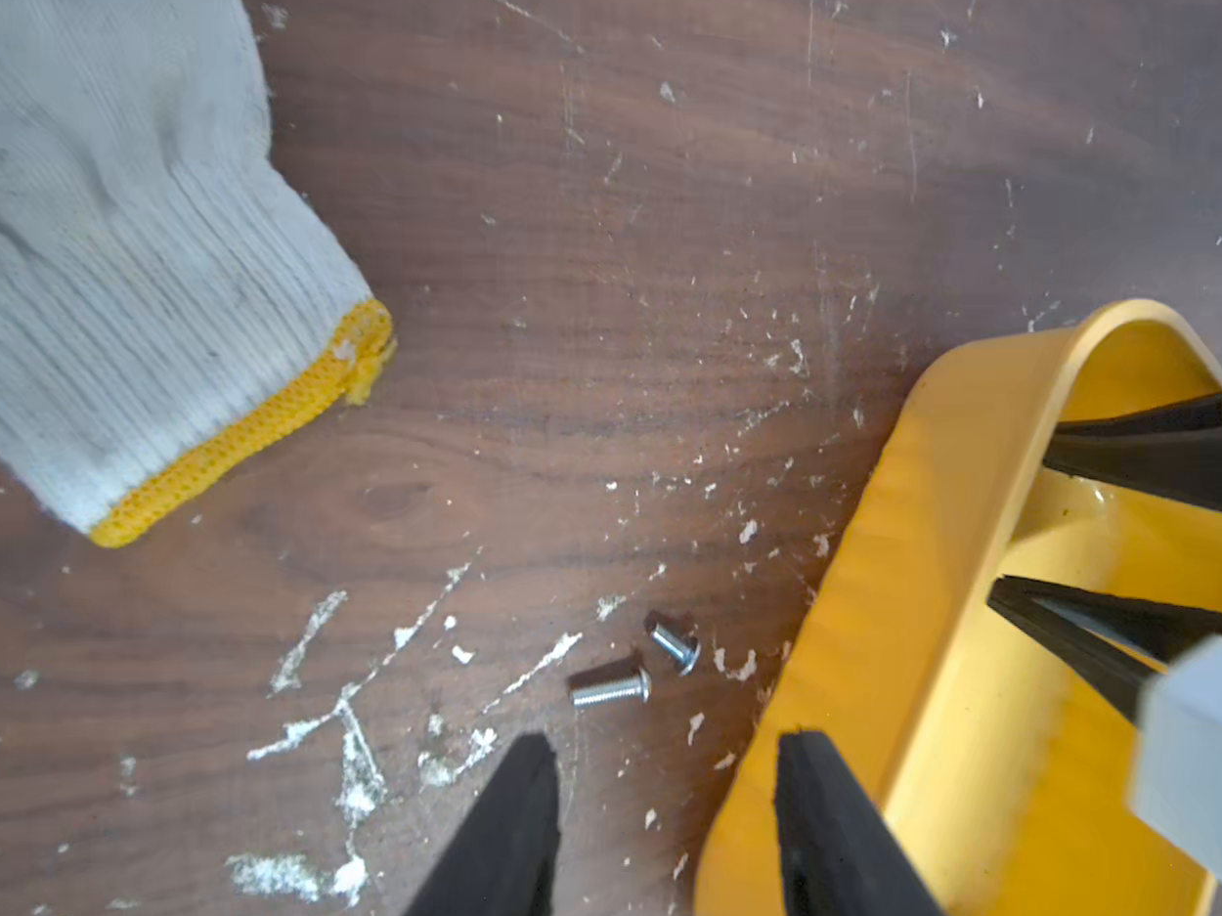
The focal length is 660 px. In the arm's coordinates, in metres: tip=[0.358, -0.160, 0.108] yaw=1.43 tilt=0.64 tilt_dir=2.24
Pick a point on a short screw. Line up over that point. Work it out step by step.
Short screw: pixel (635, 684)
Going straight down, the gripper lands at: (501, 585)
Error right in the image ≈ 0.038 m
Error up in the image ≈ -0.031 m
Image right, in the arm's axes = (cos(yaw), sin(yaw)) = (cos(1.43), sin(1.43)) = (0.140, 0.990)
Image up, in the arm's axes = (-sin(yaw), cos(yaw)) = (-0.990, 0.140)
Move = error right × image right + error up × image up = 0.038 × (0.140, 0.990) + (-0.031) × (-0.990, 0.140) = (0.036, 0.033) m
New position = tip + move = (0.358, -0.160) + (0.036, 0.033) = (0.394, -0.127) m
Distance to move = √(0.036² + 0.033²) = 0.049 m
Lined up before the move (within 0.02 m)? 0.049 ≥ 0.02, so no
